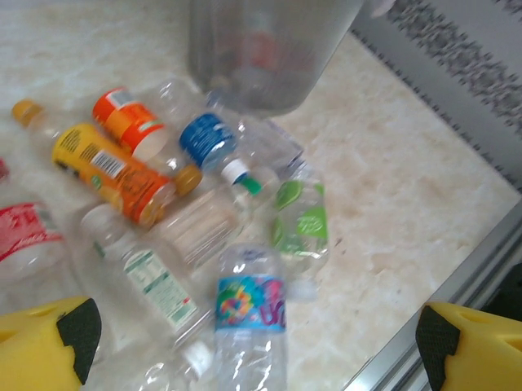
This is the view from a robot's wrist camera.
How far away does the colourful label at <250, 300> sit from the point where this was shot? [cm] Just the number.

29.1

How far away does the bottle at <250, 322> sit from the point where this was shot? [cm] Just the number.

28.4

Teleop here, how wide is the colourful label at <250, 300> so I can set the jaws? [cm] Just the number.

6.4

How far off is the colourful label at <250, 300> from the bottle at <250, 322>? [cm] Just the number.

1.8

